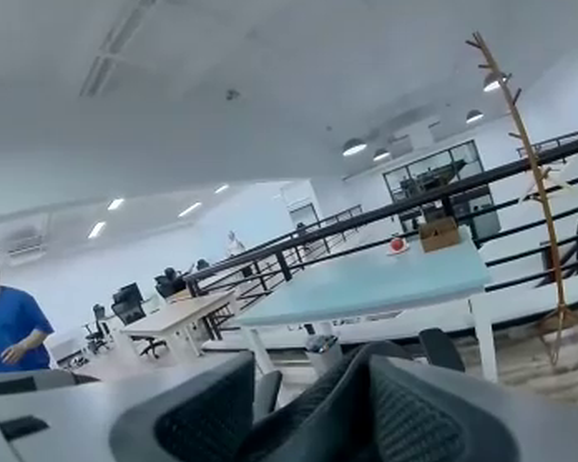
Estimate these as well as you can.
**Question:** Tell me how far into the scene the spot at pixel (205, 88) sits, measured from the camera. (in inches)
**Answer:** 138.2

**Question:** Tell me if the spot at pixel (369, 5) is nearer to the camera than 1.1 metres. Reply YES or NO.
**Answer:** NO.

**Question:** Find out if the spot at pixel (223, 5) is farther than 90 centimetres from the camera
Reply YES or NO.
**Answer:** YES.

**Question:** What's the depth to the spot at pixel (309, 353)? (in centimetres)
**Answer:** 163.7

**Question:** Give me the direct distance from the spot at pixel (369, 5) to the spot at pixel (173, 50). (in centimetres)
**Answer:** 266.7

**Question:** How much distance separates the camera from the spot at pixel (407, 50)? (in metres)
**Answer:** 3.702

